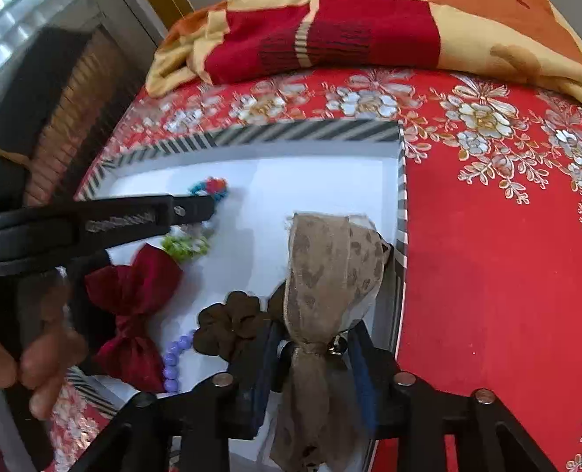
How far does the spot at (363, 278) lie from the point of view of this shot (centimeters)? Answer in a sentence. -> The depth of the spot at (363, 278) is 11.0 cm.
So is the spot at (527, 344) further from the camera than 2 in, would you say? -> yes
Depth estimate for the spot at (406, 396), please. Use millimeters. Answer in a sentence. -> Looking through the camera, the spot at (406, 396) is about 64 mm away.
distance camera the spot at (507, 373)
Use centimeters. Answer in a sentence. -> Seen from the camera, the spot at (507, 373) lies at a depth of 10.1 cm.
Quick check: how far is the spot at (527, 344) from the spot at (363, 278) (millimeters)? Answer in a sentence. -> The spot at (363, 278) lies at a distance from the spot at (527, 344) of about 117 mm.
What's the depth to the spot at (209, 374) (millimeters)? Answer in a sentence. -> From the viewpoint of this photo, the spot at (209, 374) is 151 mm away.
